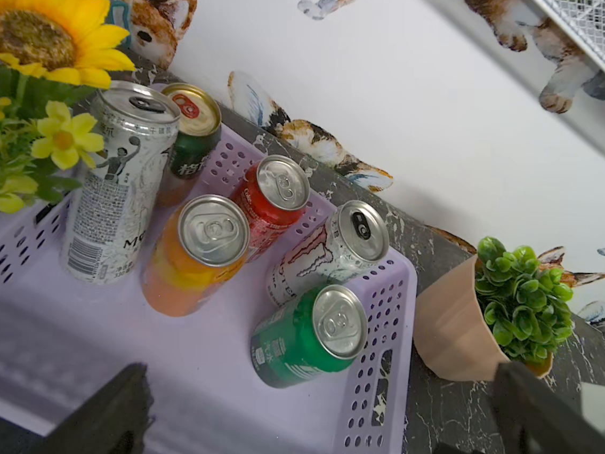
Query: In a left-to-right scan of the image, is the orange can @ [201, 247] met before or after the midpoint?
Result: before
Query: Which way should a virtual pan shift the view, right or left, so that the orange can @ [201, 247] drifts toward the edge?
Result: right
